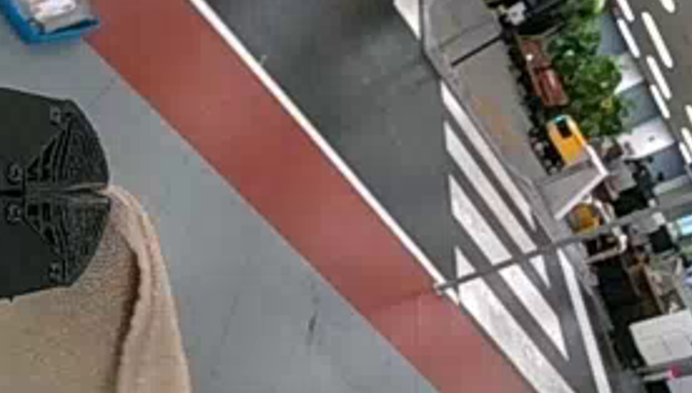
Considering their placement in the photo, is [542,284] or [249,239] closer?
[249,239]

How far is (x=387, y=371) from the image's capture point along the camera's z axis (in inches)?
104.50

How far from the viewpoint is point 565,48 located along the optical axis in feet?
38.26

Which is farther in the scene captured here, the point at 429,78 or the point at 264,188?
the point at 429,78

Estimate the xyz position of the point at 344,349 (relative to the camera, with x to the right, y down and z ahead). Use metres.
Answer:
(-0.012, 0.679, 2.427)

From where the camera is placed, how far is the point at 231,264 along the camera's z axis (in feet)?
6.68

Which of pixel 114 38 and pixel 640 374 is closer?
pixel 114 38

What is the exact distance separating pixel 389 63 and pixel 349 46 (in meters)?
0.80

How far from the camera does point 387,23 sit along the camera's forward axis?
5612mm

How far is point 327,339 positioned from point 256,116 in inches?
44.59

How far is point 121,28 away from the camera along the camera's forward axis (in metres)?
2.09

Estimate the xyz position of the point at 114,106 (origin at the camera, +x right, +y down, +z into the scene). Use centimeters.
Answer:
(-83.6, -32.6, 187.7)

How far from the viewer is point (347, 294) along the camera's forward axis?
104.72 inches

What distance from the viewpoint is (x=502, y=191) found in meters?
6.44

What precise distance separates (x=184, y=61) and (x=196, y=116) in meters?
0.30

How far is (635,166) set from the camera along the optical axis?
36.675 ft

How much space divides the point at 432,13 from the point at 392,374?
19.460ft

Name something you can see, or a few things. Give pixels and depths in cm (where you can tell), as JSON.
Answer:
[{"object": "blue tray", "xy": [28, 28], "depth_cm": 161.5}, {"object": "towel", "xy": [61, 384]}]
